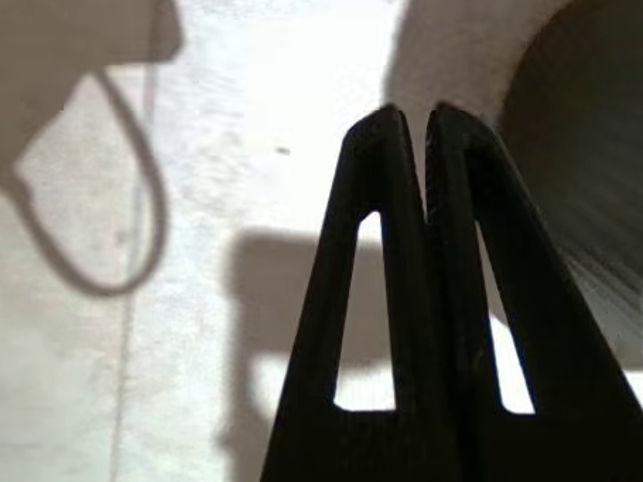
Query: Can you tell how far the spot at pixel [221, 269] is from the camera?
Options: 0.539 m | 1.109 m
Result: 0.539 m
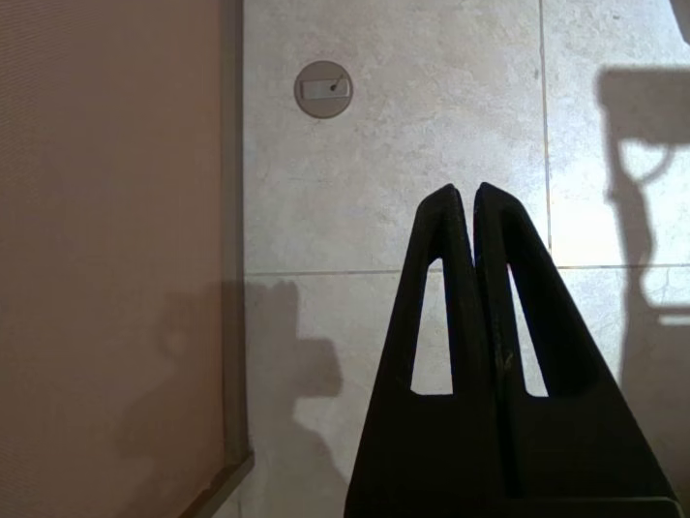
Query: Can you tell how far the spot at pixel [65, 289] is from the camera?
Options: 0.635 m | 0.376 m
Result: 0.376 m
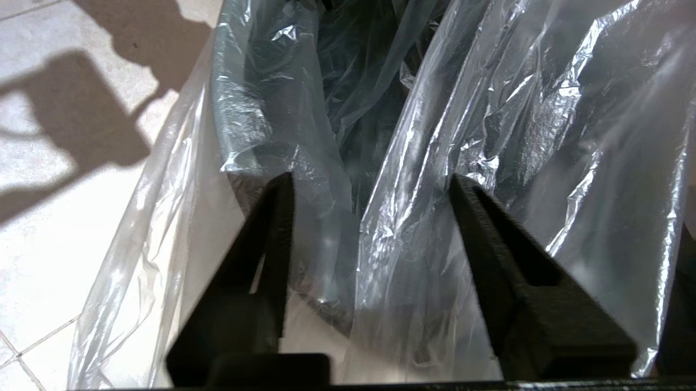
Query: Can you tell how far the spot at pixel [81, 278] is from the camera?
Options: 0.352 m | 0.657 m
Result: 0.352 m
